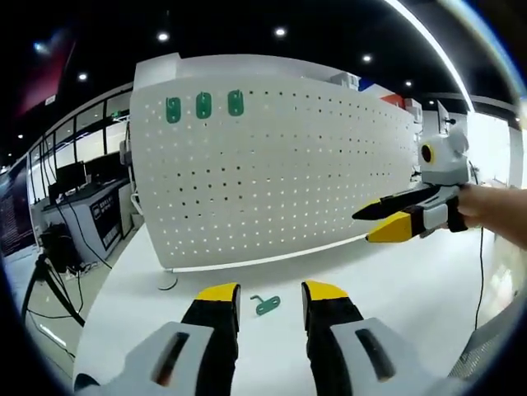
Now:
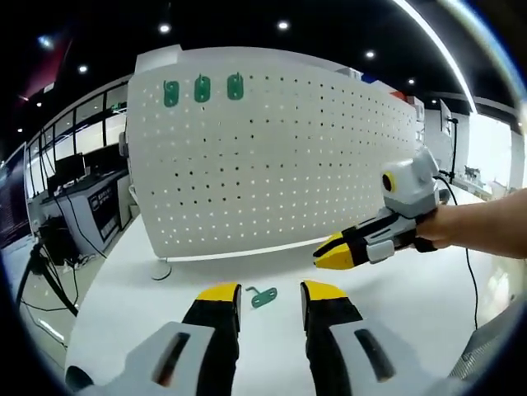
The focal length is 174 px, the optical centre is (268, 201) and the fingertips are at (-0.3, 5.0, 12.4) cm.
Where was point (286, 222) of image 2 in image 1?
[287, 232]
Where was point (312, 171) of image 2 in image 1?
[312, 183]
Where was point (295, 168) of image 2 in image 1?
[295, 181]
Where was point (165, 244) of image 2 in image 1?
[171, 255]
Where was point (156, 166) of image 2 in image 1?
[161, 181]
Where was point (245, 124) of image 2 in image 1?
[246, 139]
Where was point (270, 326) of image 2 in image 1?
[273, 332]
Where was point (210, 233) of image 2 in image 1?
[214, 244]
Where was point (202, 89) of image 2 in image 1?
[204, 105]
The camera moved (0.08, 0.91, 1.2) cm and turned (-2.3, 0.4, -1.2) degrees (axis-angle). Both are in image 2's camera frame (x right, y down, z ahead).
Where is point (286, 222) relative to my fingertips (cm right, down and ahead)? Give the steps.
Match in image 1: (287, 232)
Lens distortion: small
Corrected for the turn = (287, 232) rotated by (2.3, -0.4, 1.2) degrees = (285, 225)
Shift in y = 225 - 222 = 3 px, too small to triangulate
Estimated depth ≈ 34.4 cm
Right of the camera = (x - centre x) × depth / focal length = (286 - 268) × 34.4 / 174 = 3.6 cm
Down from the camera = (y - centre y) × depth / focal length = (222 - 201) × 34.4 / 174 = 4.2 cm
Offset = (right, down, depth) - fingertips = (3.6, 4.2, 34.4) - (-0.3, 5.0, 12.4) = (3.9, -0.8, 22.0) cm
Between the fingers? no
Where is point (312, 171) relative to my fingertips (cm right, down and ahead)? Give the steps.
Match in image 1: (312, 183)
Lens distortion: small
Corrected for the turn = (312, 183) rotated by (2.3, -0.4, 1.2) degrees = (311, 177)
Shift in y = 177 - 171 = 6 px, too small to triangulate
Estimated depth ≈ 31.7 cm
Right of the camera ≈ 8.4 cm
Down from the camera ≈ -5.8 cm
Offset = (right, down, depth) - fingertips = (8.4, -5.8, 31.7) - (-0.3, 5.0, 12.4) = (8.7, -10.8, 19.3) cm
Between the fingers? no
